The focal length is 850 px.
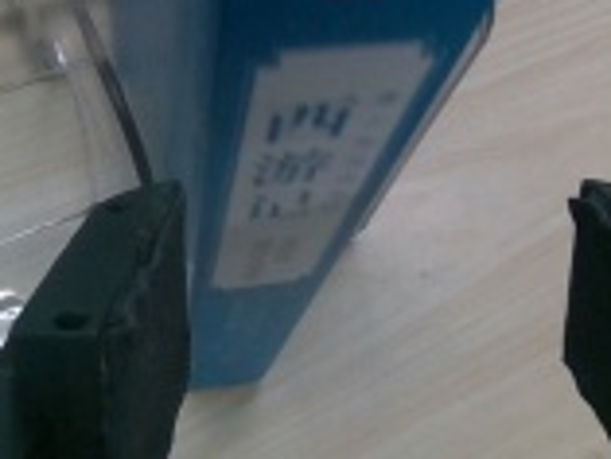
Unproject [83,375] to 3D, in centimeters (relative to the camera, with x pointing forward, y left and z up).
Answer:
(7.2, 1.9, -1.2)

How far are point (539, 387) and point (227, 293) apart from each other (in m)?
0.163

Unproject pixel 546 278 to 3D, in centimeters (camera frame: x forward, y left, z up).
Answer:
(31.2, -8.9, -1.8)

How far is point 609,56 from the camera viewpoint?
35.3 cm

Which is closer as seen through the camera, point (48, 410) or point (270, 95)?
point (48, 410)

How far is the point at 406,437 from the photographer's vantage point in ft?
0.930

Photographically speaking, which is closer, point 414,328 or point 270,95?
point 270,95

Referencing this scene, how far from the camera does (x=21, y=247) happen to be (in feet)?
0.925

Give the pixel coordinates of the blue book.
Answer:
(332, 21)

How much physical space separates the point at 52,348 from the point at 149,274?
1.6 centimetres

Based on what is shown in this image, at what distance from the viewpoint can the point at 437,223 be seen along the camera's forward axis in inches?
12.28

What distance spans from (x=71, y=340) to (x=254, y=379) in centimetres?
20.5

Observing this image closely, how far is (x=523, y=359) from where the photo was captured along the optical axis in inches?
11.79

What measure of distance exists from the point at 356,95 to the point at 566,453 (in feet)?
0.721

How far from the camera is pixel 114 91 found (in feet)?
0.553

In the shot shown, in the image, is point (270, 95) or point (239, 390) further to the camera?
point (239, 390)

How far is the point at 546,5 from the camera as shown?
1.171 feet

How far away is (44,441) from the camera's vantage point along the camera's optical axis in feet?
0.239
